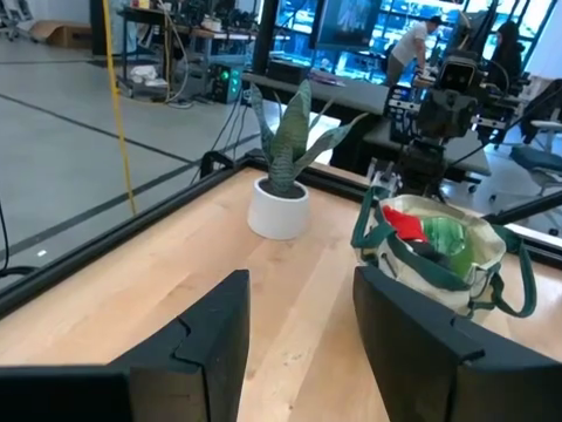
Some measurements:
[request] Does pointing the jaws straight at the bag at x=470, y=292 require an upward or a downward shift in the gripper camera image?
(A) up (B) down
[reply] (B) down
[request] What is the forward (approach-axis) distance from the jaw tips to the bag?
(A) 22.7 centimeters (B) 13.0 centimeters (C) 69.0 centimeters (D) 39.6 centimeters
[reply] (A) 22.7 centimeters
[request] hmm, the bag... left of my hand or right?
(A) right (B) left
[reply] (A) right
